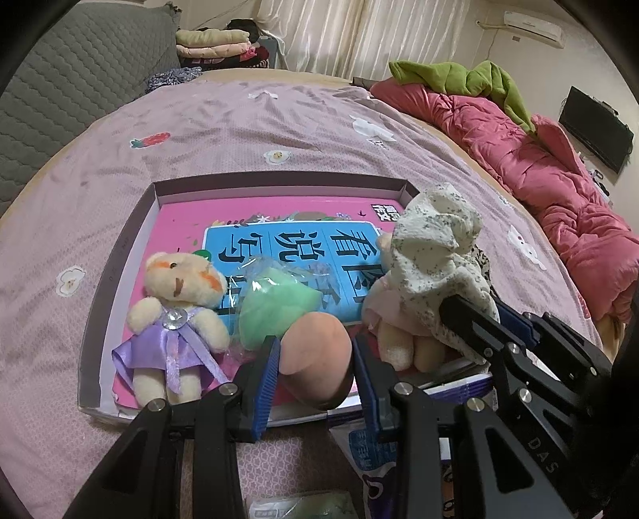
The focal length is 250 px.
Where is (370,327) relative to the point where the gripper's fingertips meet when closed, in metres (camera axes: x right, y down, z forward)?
(0.035, -0.003, 0.027)

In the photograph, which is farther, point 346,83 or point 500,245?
point 346,83

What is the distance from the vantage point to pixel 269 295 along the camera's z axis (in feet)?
0.425

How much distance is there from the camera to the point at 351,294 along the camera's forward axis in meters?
0.186

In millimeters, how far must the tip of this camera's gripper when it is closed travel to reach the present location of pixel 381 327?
45

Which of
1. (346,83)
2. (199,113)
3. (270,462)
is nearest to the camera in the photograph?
(270,462)

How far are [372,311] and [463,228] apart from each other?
7.7cm

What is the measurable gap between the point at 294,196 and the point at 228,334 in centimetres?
17.9

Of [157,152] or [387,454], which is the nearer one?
[387,454]

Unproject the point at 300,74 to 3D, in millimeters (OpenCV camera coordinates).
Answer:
(-92, -1130, 1004)

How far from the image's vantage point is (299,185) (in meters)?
0.258

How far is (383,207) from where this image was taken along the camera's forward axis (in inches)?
10.95

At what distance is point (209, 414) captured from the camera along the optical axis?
0.064 metres

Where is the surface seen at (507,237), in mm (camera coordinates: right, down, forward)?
(313, -68, 309)

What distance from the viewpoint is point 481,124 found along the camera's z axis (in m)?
0.576

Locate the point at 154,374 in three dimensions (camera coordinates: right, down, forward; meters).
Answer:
(-0.083, 0.049, 0.098)

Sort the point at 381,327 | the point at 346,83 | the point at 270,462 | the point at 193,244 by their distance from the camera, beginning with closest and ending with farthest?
1. the point at 270,462
2. the point at 381,327
3. the point at 193,244
4. the point at 346,83

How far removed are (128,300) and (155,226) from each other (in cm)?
8.9

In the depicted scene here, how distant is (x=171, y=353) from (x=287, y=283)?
2.87 inches

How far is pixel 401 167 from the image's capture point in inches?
13.35

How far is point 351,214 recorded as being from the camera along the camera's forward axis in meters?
0.257

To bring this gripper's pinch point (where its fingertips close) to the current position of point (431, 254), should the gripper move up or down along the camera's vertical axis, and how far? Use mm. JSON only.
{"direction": "up", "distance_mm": 47}

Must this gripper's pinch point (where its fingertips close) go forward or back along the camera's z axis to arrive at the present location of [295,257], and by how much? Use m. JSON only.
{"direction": "forward", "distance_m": 0.072}

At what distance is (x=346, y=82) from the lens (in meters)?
1.083

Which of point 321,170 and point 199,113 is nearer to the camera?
point 321,170

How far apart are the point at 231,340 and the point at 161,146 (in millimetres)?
355

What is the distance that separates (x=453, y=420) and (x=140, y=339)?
0.143 metres
